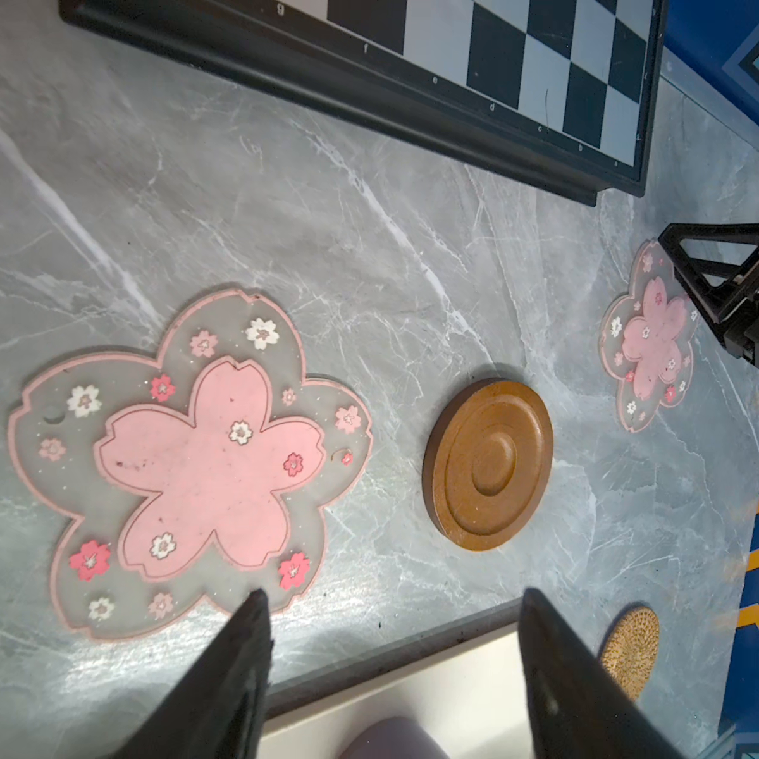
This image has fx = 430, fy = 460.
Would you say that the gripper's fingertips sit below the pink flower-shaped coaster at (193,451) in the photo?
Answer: Yes.
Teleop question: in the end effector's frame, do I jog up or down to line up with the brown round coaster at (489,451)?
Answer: In the gripper frame, the vertical direction toward the brown round coaster at (489,451) is down.
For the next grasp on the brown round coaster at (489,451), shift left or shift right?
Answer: Right, that's it.
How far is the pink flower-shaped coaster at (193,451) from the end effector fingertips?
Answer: Something like 0.138 m.
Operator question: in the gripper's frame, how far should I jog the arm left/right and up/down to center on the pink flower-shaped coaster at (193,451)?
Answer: Move 0.091 m to the left and 0.030 m down.
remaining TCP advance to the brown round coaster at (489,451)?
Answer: The brown round coaster at (489,451): 0.173 m.
